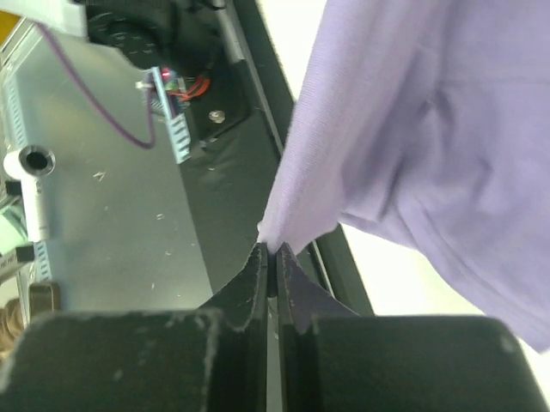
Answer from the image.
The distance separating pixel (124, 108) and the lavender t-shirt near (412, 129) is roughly 15 in.
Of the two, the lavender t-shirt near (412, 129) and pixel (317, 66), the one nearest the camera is pixel (317, 66).
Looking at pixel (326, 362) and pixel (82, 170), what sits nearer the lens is pixel (326, 362).
